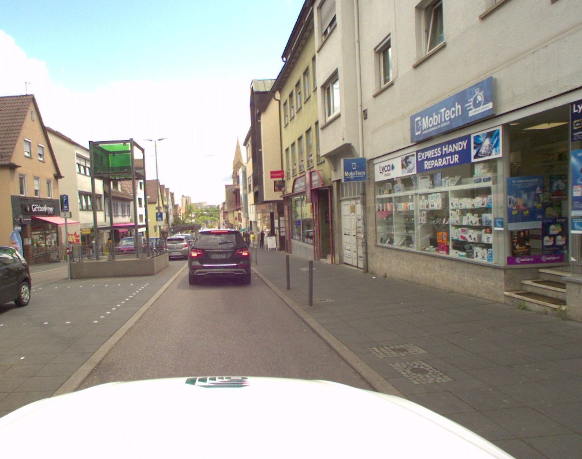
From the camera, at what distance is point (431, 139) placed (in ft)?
28.9

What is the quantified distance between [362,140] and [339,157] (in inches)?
83.8

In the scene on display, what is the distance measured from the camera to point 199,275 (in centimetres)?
1146

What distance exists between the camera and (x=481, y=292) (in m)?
7.58

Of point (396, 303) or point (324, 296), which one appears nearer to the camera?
point (396, 303)

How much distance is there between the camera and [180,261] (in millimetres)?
20767

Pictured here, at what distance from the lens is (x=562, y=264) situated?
7.24 meters

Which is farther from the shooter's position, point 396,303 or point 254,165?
point 254,165

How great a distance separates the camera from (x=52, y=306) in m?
7.56

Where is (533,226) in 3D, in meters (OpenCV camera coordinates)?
(3.81, -0.03, 7.15)

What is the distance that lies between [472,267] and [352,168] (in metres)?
4.95

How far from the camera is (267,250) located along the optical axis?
29.9 m

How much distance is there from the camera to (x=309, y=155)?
739 inches

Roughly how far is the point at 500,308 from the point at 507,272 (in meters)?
0.68

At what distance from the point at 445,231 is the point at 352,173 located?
12.7 feet

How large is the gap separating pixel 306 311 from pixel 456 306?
246cm

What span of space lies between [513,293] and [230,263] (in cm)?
651

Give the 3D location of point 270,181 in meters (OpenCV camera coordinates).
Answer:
(-1.59, -3.44, 27.84)

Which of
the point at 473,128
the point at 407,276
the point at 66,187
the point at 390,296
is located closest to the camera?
the point at 473,128

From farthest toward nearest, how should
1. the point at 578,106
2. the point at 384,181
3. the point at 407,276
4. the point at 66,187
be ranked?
the point at 66,187, the point at 384,181, the point at 407,276, the point at 578,106

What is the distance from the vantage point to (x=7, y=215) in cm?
2027

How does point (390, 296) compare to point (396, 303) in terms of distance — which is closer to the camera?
point (396, 303)

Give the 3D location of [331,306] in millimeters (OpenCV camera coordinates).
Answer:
(709, 1485, 7678)
